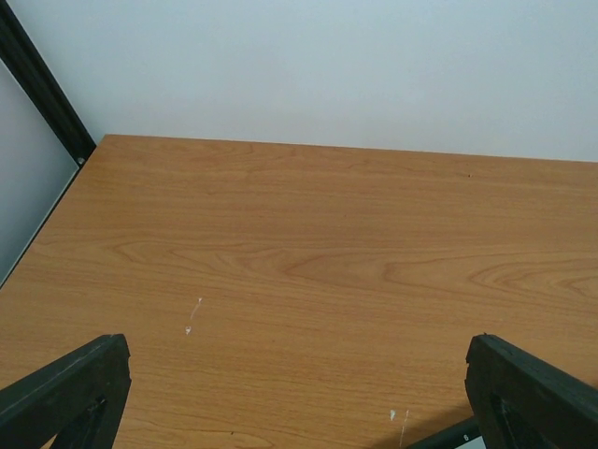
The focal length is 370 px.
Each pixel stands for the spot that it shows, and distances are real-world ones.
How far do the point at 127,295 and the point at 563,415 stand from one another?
39.5cm

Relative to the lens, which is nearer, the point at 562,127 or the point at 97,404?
the point at 97,404

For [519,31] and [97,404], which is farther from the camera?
[519,31]

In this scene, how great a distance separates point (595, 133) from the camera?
0.450 meters

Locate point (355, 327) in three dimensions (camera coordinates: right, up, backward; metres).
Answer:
(0.059, -0.099, -0.357)

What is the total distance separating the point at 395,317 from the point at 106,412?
316 millimetres

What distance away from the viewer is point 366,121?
0.479 m

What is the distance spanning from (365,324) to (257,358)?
0.360 feet

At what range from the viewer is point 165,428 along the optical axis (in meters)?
0.308

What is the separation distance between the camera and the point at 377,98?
1.481 feet

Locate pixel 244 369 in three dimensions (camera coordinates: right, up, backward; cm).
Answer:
(-4.7, -13.1, -33.6)

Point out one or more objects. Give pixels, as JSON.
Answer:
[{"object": "board", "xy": [456, 437]}]

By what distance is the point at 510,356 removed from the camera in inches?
3.06

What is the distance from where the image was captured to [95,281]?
397 mm

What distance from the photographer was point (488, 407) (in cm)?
8.5

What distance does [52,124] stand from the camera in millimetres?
509

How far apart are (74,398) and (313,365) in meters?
0.286

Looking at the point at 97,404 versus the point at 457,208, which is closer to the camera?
the point at 97,404
